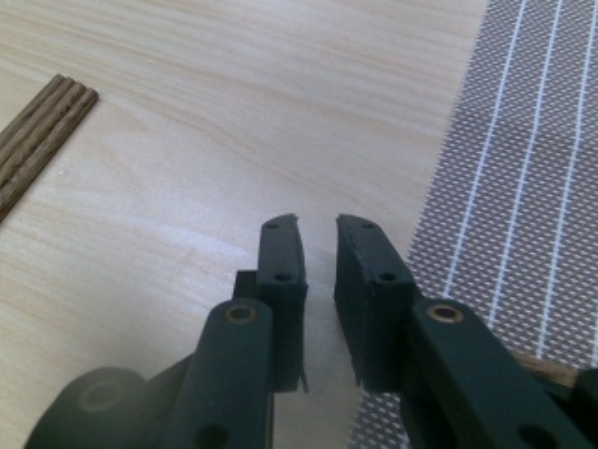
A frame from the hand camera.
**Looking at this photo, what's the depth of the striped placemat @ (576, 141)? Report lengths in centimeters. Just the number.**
13.2

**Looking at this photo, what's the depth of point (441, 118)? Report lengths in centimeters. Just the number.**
13.9

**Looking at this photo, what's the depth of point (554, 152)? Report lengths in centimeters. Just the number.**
13.1

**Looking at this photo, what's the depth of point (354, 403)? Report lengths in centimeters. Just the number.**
10.2

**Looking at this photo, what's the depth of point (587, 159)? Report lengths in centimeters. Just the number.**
12.9

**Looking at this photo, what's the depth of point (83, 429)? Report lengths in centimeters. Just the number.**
5.0

